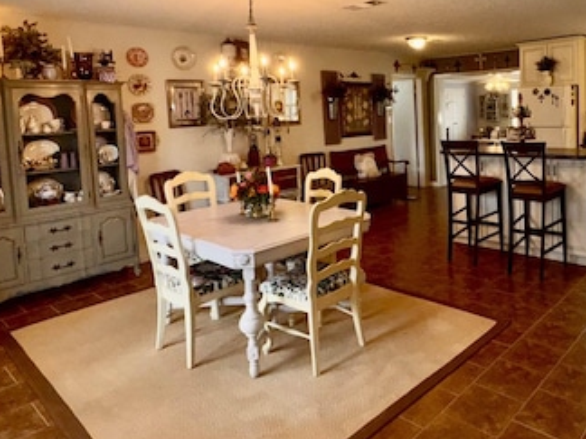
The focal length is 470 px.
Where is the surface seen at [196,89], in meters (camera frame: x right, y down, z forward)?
(-0.98, -1.42, 5.22)

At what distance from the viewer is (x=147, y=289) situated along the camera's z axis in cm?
431

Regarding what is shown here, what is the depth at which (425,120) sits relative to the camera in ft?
24.6

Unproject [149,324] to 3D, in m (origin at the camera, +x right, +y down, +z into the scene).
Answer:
(-0.89, 0.65, 3.63)

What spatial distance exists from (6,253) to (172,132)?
5.68 ft

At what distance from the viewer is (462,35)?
4.91m

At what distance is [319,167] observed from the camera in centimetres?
628

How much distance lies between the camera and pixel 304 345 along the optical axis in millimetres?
3128

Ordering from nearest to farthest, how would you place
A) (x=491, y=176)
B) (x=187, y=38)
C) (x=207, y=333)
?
1. (x=207, y=333)
2. (x=491, y=176)
3. (x=187, y=38)

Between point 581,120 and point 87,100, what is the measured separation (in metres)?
5.33

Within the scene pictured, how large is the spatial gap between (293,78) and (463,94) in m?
4.69

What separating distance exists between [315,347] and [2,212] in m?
2.78

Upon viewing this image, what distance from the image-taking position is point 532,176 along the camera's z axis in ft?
12.0

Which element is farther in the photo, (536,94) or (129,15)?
(536,94)

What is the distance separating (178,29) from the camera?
4.87m

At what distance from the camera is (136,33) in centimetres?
476

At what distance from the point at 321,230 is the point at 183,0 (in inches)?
86.8

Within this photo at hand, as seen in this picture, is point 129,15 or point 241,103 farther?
point 241,103

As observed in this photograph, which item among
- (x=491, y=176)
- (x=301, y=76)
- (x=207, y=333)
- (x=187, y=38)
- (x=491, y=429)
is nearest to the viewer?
(x=491, y=429)

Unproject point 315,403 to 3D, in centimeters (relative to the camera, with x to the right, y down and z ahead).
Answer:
(15, 87, 251)

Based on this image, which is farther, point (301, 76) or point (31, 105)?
point (301, 76)

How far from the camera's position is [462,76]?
6.95 m

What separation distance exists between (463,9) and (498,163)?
1472 mm
